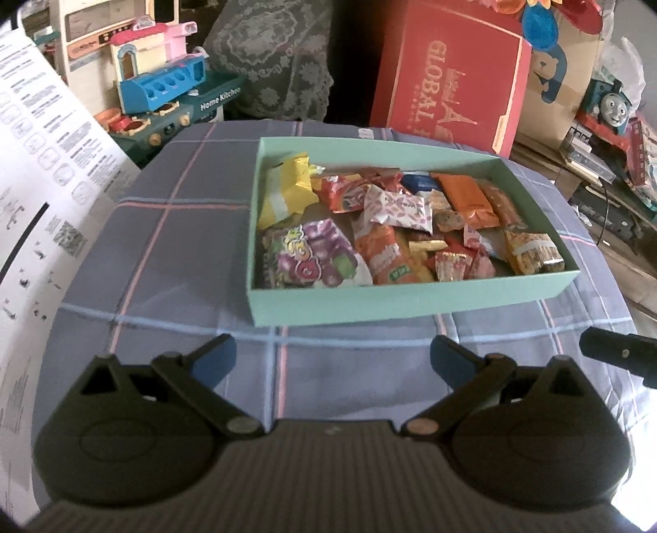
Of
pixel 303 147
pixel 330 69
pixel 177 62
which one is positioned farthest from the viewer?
pixel 330 69

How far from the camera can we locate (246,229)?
343mm

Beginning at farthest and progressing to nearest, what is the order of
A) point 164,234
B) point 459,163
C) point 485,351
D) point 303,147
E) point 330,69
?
point 330,69
point 459,163
point 303,147
point 164,234
point 485,351

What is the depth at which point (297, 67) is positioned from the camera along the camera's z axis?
816 mm

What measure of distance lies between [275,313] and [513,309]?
0.890ft

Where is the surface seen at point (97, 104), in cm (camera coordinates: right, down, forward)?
(-64.5, -43.8, 57.3)

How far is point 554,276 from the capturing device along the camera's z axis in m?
0.28

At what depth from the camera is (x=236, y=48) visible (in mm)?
819

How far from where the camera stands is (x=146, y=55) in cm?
56.7

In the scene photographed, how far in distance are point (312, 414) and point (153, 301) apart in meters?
0.19

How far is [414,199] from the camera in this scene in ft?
1.16

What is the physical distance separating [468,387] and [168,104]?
2.847 feet

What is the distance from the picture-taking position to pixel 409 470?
4.6 centimetres

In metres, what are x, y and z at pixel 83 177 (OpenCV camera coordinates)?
(-0.413, -0.143, 0.372)

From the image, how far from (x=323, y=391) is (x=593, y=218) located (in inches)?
44.17

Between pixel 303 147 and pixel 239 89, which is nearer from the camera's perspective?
pixel 303 147

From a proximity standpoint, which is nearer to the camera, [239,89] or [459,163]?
[459,163]

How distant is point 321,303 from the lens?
25.0cm

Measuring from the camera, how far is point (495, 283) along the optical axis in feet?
0.88

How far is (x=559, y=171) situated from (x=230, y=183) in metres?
0.84

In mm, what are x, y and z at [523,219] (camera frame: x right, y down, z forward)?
(285, -63, 386)

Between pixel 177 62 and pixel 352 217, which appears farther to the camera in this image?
pixel 177 62

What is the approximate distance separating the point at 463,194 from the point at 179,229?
377 millimetres
